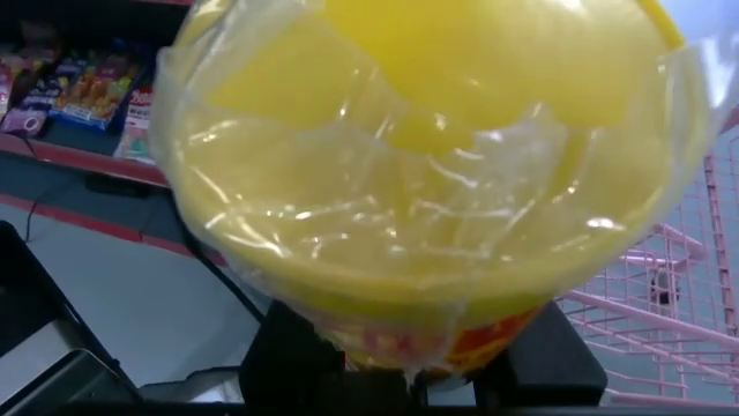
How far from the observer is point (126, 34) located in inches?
33.83

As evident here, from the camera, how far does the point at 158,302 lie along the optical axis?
1.131 metres

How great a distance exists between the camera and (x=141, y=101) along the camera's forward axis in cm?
75.7

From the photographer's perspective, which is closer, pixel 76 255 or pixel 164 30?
pixel 164 30

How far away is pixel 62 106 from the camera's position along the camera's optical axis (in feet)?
2.607

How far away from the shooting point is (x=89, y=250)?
4.036ft

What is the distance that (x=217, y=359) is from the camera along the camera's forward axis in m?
1.042

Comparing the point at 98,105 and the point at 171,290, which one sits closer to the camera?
the point at 98,105

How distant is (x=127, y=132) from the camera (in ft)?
2.454

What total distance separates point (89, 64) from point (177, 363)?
0.790 metres

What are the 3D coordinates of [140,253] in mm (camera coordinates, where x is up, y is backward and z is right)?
(-147, -1199, -722)

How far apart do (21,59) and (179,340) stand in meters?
0.805

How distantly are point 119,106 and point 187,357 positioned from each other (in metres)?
0.687

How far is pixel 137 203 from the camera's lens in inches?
46.39

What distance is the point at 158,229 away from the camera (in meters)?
1.133

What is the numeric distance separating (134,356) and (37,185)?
694 mm

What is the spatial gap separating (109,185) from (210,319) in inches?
22.30

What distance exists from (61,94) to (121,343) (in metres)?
0.706

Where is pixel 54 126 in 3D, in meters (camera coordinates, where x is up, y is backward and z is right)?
(0.175, -0.808, -0.671)

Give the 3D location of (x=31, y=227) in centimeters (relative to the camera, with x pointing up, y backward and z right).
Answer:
(-6.7, -130.8, -116.6)
